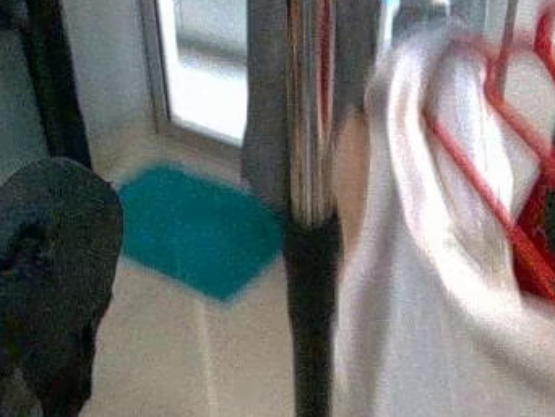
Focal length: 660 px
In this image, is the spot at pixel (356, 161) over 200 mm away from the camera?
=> Yes.
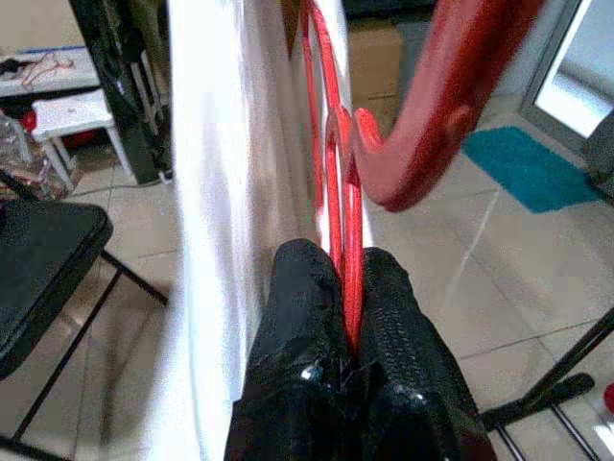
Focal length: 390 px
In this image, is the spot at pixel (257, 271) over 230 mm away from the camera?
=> No.
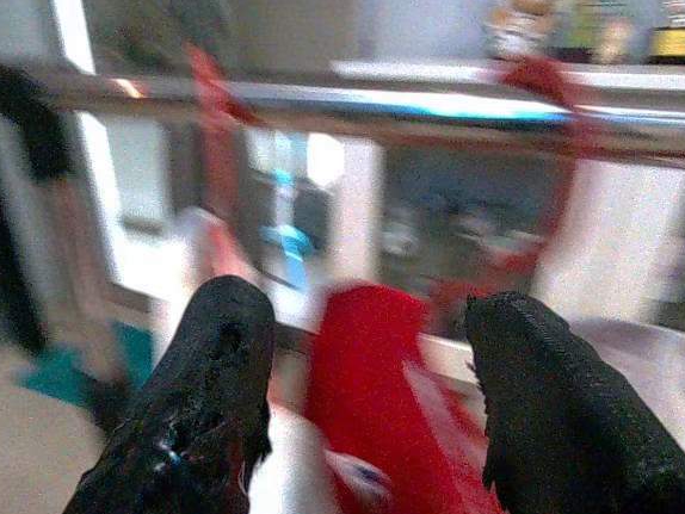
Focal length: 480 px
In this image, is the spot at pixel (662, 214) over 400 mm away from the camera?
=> Yes.
